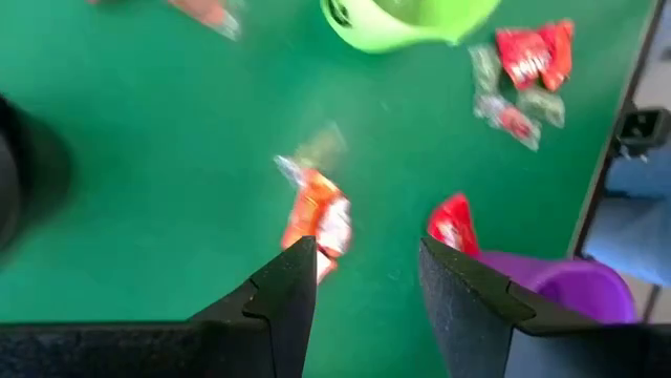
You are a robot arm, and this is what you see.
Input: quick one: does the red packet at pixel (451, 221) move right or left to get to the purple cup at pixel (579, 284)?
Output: Right.
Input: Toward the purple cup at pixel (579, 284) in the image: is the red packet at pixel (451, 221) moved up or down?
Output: Down.
